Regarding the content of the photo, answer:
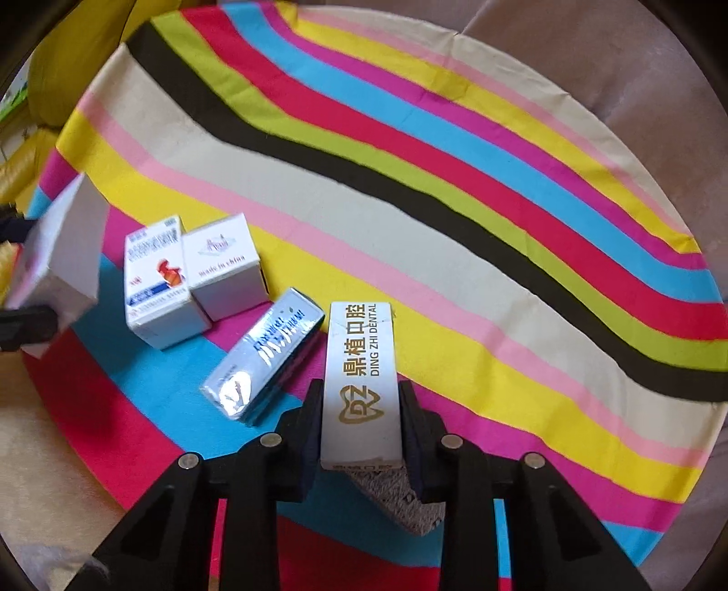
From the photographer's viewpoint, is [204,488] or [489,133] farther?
[489,133]

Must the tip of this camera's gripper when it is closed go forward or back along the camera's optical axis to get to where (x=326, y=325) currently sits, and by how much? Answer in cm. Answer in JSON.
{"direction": "forward", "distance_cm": 3.7}

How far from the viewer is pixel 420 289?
0.193m

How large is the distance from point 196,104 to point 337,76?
0.197 m

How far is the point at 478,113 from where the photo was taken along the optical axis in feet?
0.964

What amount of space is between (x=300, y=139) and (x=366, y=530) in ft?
1.118

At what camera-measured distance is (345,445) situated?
0.298 ft

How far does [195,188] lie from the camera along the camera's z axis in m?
0.200

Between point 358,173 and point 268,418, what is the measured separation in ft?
0.725

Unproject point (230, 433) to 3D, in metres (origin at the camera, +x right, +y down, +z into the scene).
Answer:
(-0.070, 0.065, 0.131)

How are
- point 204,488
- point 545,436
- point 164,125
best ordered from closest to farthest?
point 204,488 < point 545,436 < point 164,125

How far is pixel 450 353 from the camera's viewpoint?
0.575ft

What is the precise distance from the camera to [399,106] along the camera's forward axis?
0.986 feet

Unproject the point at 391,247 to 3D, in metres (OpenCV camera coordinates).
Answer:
(0.025, -0.050, 0.206)

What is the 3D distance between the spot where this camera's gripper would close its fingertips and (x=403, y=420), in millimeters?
36

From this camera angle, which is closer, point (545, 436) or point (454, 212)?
point (545, 436)

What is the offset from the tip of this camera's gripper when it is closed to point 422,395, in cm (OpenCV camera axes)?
(3.7, 1.3, 3.1)

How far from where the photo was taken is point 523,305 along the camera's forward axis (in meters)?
0.209

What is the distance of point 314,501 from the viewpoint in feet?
0.406

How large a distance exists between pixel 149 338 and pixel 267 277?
0.086 meters

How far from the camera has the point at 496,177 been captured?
0.287 m

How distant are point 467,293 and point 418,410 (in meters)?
0.132

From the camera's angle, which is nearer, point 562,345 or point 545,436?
point 545,436

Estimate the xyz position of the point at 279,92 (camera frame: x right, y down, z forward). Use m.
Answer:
(-0.099, -0.275, 0.257)

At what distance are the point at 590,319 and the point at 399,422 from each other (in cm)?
27.2

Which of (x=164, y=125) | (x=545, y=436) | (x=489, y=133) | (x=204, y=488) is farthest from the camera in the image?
(x=489, y=133)

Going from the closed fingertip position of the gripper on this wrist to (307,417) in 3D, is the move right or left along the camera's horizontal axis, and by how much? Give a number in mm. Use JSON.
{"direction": "left", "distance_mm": 19}
